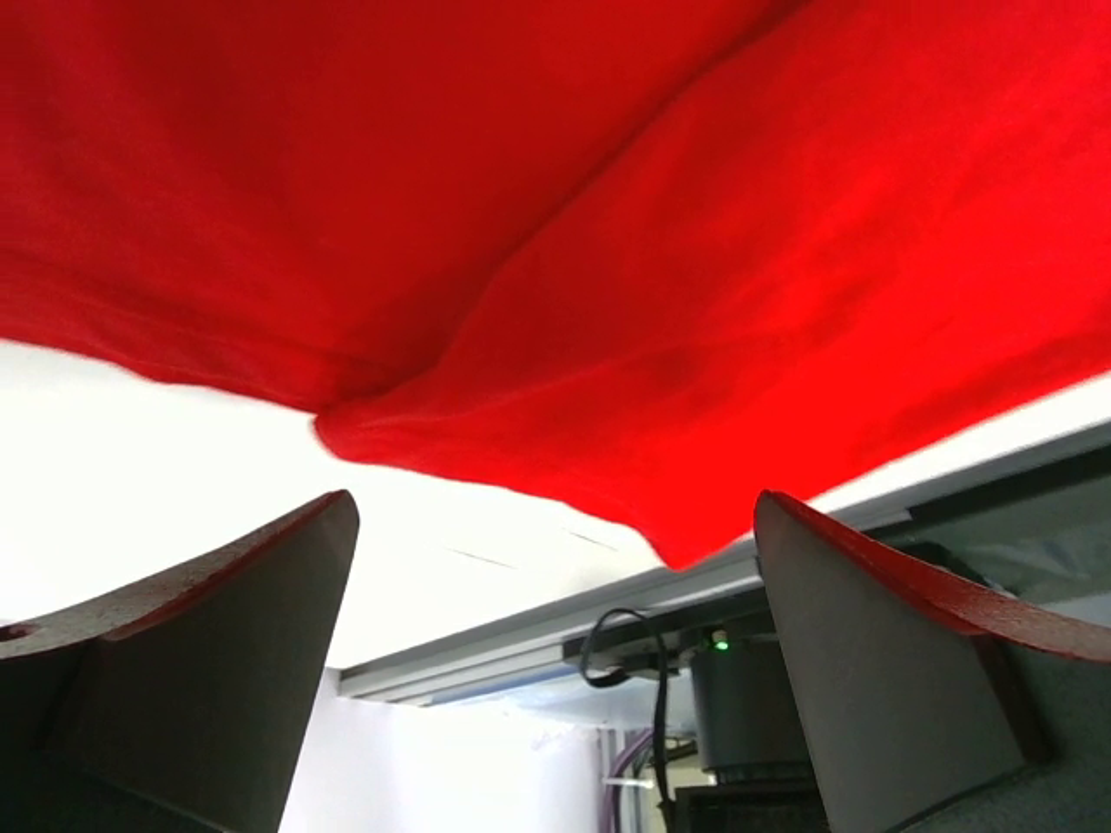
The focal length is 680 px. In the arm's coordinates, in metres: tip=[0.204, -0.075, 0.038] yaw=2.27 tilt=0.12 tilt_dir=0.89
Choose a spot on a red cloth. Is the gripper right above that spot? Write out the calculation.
Red cloth: pixel (637, 261)
Going straight down, the gripper lands at: (549, 416)
Error right in the picture ≈ 0.016 m
Error up in the picture ≈ 0.050 m
Picture right, in the arm's axes = (cos(yaw), sin(yaw)) = (cos(2.27), sin(2.27)) = (-0.644, 0.765)
Picture up, in the arm's axes = (-sin(yaw), cos(yaw)) = (-0.765, -0.644)
Move = error right × picture right + error up × picture up = 0.016 × (-0.644, 0.765) + 0.050 × (-0.765, -0.644) = (-0.049, -0.020) m
Target = tip + move = (0.204, -0.075) + (-0.049, -0.020) = (0.155, -0.095) m
Length of the move = √((-0.049)² + (-0.020)²) = 0.053 m
Lined up (within 0.02 m)? 0.053 ≥ 0.02, so no
